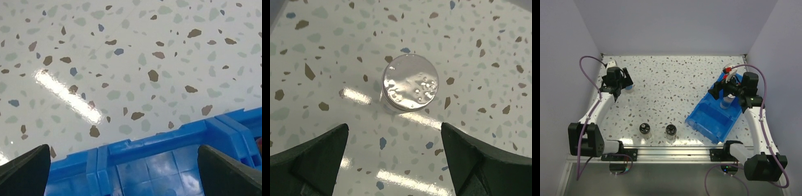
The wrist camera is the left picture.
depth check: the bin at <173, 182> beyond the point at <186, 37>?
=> no
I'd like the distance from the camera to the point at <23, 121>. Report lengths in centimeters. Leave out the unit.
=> 39.4
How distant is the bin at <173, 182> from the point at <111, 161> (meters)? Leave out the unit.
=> 0.097
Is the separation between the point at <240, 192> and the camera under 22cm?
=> yes
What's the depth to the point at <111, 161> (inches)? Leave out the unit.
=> 12.4
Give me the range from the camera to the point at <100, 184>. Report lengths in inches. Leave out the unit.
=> 9.8
